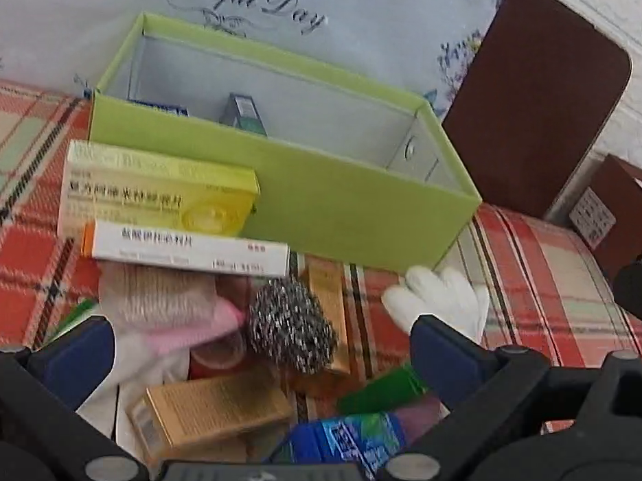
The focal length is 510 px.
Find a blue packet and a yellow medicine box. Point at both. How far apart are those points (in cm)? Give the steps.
Blue packet: at (351, 439), depth: about 21.5 cm
Yellow medicine box: at (158, 192), depth: about 30.7 cm
Gap in the image plane: about 15.5 cm
Depth gap = 30.7 - 21.5 = 9.2 cm
Total distance = sqrt(gap in the image plane^2 + depth gap^2) = sqrt(15.5^2 + 9.2^2) = 18.0 cm
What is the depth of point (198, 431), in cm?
21.1
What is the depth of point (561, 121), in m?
0.51
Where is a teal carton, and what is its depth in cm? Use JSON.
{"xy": [243, 114], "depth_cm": 44.0}
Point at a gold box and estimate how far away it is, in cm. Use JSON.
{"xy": [215, 411], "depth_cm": 22.6}
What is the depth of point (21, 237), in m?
0.31
